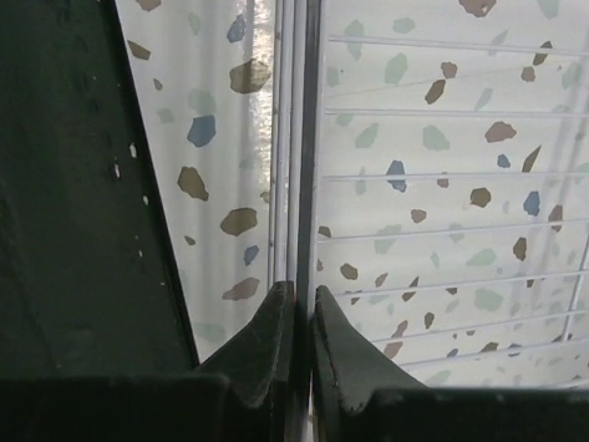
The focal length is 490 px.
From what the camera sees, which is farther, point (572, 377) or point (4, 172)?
point (572, 377)

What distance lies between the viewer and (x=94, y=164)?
0.214 meters

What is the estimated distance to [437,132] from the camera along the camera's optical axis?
0.263 metres

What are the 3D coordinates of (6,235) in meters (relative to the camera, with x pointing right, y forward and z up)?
(-0.125, 0.214, -0.007)

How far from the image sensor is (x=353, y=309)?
0.296 meters

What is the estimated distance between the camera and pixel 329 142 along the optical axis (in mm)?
247

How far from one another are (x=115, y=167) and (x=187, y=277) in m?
0.068

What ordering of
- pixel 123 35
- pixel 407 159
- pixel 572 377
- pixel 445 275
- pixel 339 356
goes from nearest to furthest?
pixel 339 356 < pixel 123 35 < pixel 407 159 < pixel 445 275 < pixel 572 377

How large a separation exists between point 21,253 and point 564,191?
31.0cm

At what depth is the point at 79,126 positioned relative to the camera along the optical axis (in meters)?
0.206

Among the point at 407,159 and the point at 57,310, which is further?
the point at 407,159

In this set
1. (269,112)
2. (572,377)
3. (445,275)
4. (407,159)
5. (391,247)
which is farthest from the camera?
(572,377)

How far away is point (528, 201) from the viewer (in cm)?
30.3

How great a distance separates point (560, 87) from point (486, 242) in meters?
0.100

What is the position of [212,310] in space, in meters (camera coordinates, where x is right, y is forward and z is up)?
(-0.045, 0.266, -0.049)

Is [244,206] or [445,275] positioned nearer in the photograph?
[244,206]

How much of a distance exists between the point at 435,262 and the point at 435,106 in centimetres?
9.7

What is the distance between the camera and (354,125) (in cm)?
24.7

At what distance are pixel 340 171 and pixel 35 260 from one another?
151mm

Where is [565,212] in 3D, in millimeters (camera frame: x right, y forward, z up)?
(180, 317, 6)

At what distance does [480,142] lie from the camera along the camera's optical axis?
0.274 metres

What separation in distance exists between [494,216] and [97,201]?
22.7 cm

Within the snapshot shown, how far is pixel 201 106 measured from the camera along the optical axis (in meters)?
0.221
